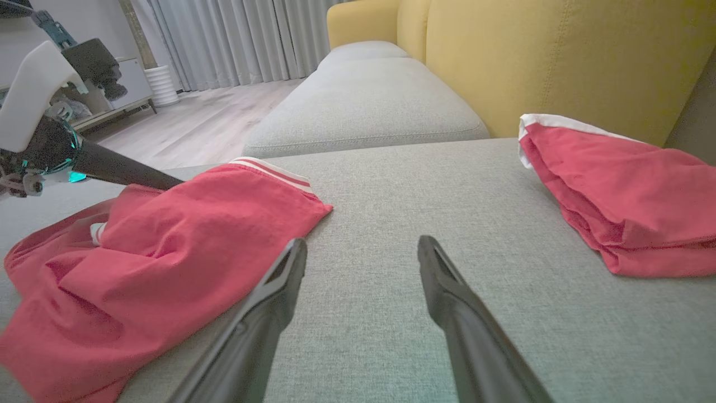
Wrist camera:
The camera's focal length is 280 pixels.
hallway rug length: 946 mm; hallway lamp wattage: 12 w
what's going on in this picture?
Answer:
a gripper is over a grey sofa seat with a red cloth item on each side, and another robot arm is reaching in from the left near one of them.
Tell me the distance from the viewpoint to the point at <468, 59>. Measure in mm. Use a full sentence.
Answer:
The estimated depth of the point at <468, 59> from the camera is 780 millimetres.
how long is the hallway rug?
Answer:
946 mm
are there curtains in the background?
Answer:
yes, grey ones
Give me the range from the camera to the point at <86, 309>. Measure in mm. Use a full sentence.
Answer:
Seen from the camera, the point at <86, 309> lies at a depth of 146 millimetres.
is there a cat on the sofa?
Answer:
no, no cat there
